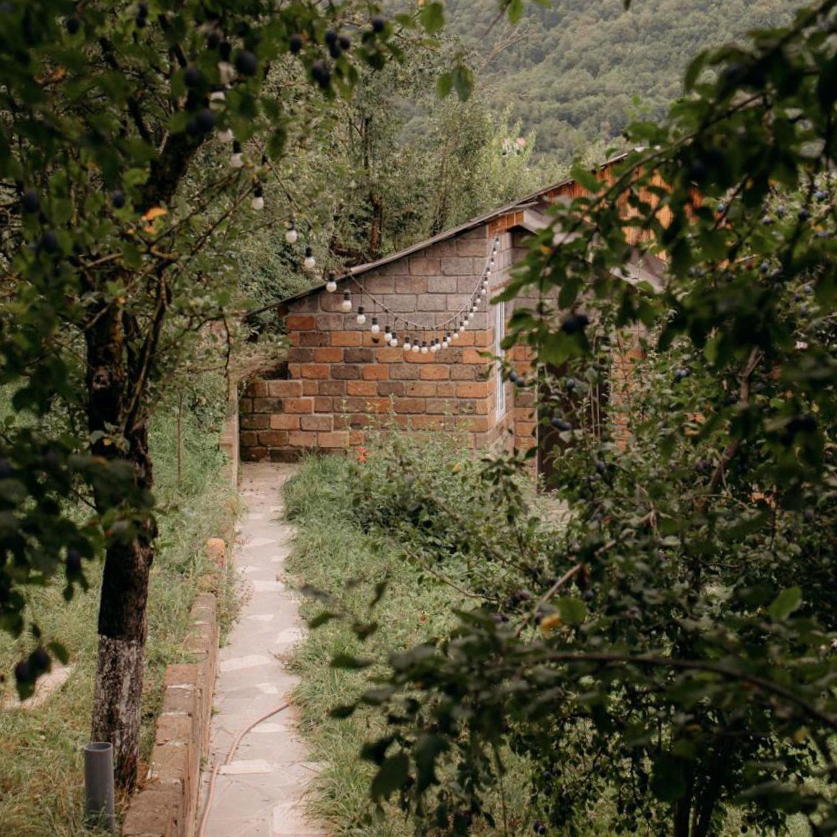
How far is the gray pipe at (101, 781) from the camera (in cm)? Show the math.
Edge pixels: (98, 742), (100, 828)
Real size ≈ 29.7 cm
Apparent size = √((100 - 98)² + (828 - 742)²) = 86 px
Focal length ≈ 1090 px
Distance from the camera = focal length · real size / apparent size = 1090 · 29.7 / 86 = 376.4 cm
